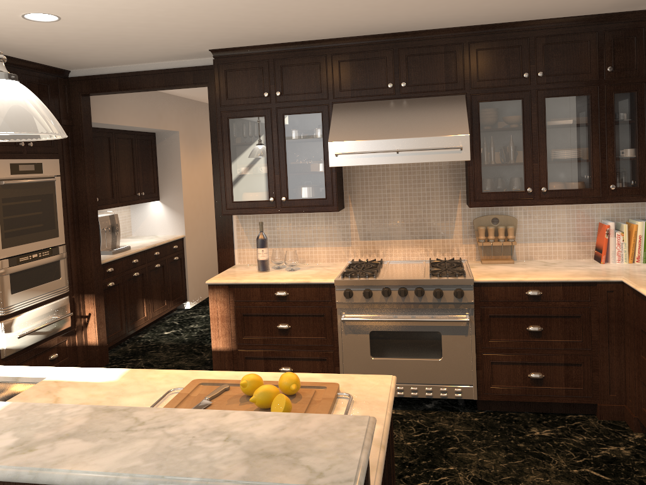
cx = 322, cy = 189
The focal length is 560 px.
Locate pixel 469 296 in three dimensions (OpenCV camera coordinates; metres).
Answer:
(0.95, 0.69, 3.59)

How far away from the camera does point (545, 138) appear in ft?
12.4

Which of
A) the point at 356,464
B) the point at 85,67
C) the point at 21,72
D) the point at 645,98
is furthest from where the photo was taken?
the point at 85,67

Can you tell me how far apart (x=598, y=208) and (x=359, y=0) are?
233 centimetres

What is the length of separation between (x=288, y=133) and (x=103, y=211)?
10.5ft

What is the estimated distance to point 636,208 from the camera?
398cm

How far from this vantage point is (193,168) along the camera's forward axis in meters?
7.10

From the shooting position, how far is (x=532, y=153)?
12.5ft

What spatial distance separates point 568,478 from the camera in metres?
2.91

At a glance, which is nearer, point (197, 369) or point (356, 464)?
point (356, 464)

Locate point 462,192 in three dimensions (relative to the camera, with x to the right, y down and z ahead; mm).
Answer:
(1054, 19, 4202)

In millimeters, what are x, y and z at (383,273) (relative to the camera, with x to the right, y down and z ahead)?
(420, 580, 3883)

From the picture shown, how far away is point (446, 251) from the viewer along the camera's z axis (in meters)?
4.25

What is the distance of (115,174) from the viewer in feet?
19.3

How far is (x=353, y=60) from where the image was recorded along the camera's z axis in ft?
13.2

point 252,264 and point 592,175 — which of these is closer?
point 592,175

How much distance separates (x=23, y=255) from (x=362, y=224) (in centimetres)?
255

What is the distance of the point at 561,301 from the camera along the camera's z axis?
3.54 metres

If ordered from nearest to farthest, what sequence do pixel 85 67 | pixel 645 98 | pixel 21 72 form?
pixel 645 98 → pixel 21 72 → pixel 85 67

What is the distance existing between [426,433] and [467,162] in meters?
1.82

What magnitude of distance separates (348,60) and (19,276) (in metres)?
2.87

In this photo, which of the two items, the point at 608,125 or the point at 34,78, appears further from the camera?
the point at 34,78

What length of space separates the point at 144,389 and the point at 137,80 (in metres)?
3.20
